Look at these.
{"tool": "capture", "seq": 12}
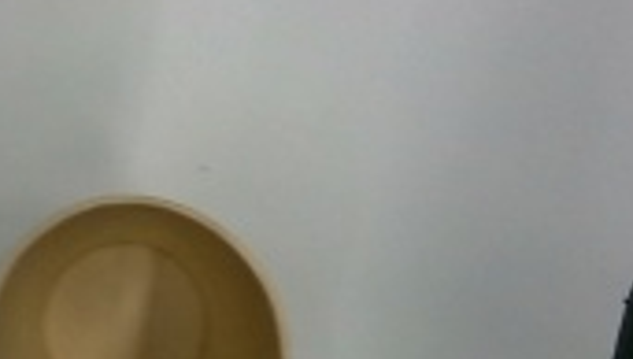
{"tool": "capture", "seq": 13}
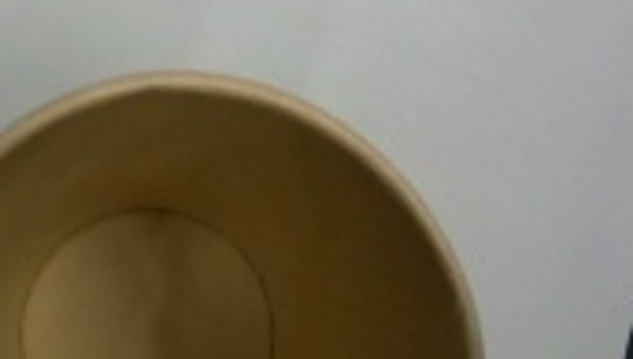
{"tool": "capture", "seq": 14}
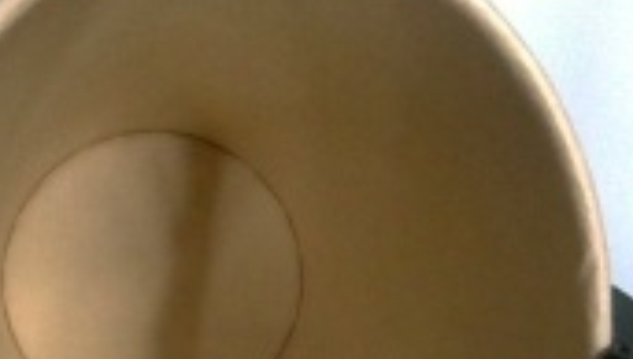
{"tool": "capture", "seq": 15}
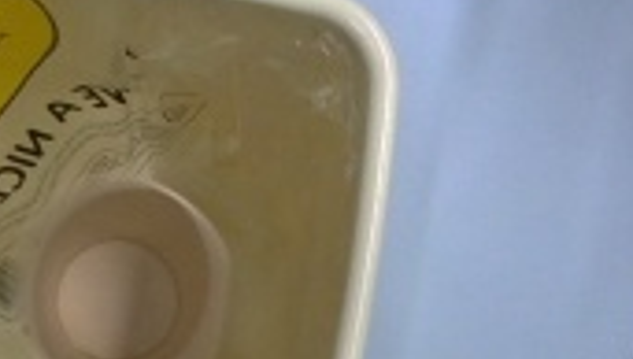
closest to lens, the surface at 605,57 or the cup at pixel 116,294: The cup at pixel 116,294
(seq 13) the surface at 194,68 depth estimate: 0.18 m
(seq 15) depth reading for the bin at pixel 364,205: 0.23 m
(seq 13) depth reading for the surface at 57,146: 0.10 m
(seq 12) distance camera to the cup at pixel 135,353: 0.25 m
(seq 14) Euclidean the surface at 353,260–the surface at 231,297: 0.03 m
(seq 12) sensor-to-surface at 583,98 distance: 0.30 m
